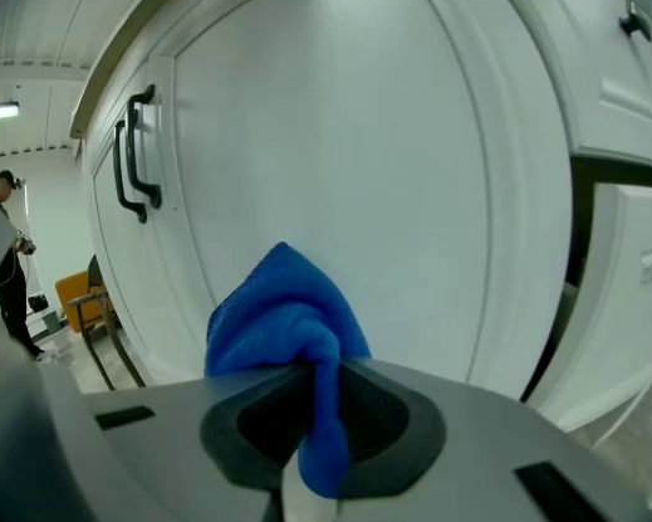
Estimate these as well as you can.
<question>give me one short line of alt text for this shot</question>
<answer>A gripper holds a blue cloth in front of white cabinet doors with dark handles.</answer>
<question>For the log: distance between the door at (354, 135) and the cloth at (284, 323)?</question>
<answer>0.10 metres</answer>
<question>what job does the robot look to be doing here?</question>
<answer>probably wiping down the cabinet doors</answer>
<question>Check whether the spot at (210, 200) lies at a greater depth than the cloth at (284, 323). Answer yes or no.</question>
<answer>yes</answer>
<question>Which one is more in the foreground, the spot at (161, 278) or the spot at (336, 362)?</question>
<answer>the spot at (336, 362)</answer>
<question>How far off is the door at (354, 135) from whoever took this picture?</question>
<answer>0.08 metres</answer>
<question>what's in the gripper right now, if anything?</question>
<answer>a blue cloth</answer>
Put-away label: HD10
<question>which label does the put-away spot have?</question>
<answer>HD10</answer>
